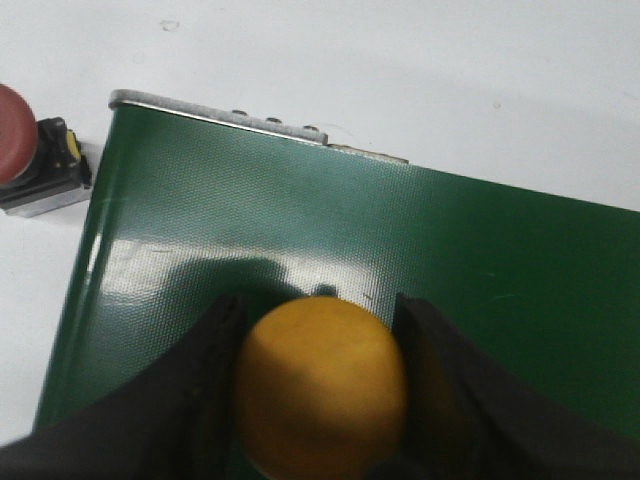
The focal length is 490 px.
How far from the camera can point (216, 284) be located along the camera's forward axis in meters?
0.175

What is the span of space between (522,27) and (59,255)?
0.281 m

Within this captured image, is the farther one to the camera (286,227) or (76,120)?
(76,120)

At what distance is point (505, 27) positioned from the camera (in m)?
0.289

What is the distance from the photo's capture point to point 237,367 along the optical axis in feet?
0.369

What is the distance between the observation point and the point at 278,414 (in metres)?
0.103

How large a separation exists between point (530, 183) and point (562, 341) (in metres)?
0.108

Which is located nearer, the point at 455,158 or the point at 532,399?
the point at 532,399

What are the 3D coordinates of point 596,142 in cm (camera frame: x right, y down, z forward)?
(15.8, -4.3, 28.4)

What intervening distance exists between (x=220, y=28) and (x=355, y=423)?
8.72 inches

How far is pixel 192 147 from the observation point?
18.0 centimetres

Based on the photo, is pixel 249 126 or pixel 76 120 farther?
pixel 76 120

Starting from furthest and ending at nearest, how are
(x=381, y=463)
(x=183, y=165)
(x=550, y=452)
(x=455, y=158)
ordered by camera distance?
(x=455, y=158) > (x=183, y=165) > (x=381, y=463) > (x=550, y=452)

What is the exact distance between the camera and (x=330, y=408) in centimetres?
10.2

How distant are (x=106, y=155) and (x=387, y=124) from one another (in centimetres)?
14.5

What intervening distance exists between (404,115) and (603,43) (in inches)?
5.40

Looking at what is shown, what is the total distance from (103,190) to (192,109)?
43 mm

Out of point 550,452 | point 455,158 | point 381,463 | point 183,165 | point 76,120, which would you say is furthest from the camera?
point 455,158

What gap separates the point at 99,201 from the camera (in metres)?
0.176

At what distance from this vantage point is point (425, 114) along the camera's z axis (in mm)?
269

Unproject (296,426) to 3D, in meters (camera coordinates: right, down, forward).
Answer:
(-0.005, 0.043, 0.101)

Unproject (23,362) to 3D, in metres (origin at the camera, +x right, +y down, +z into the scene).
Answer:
(-0.136, 0.066, 0.226)

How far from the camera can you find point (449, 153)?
267mm
